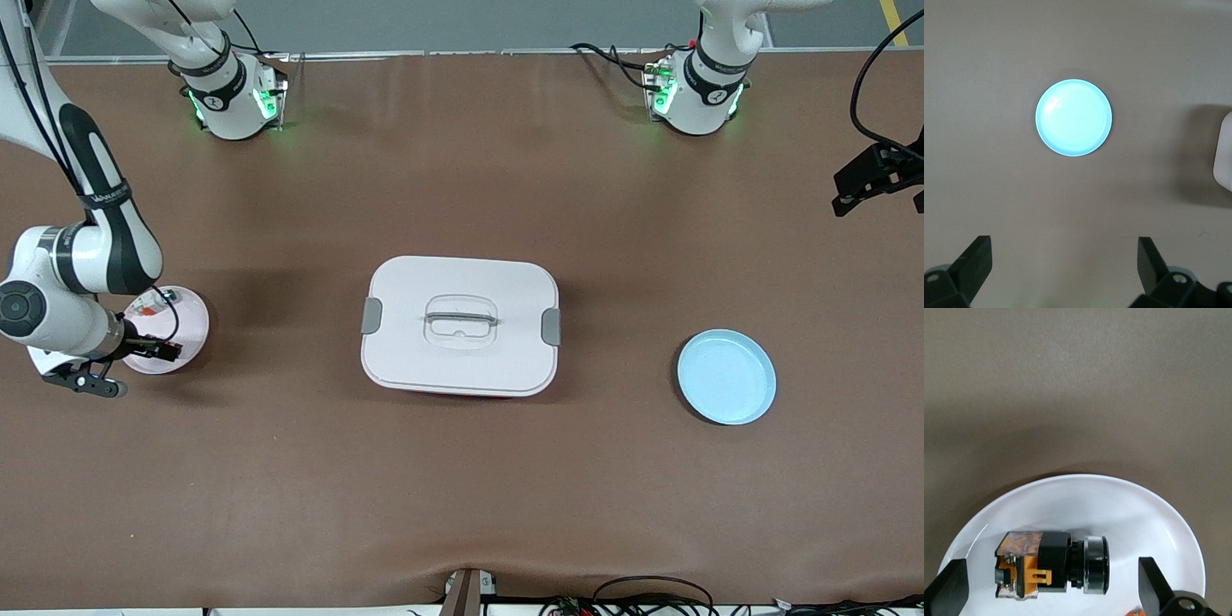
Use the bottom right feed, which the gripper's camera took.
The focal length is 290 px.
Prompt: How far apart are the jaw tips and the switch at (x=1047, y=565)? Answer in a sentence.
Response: The distance separating the switch at (x=1047, y=565) from the fingertips is 0.6 cm.

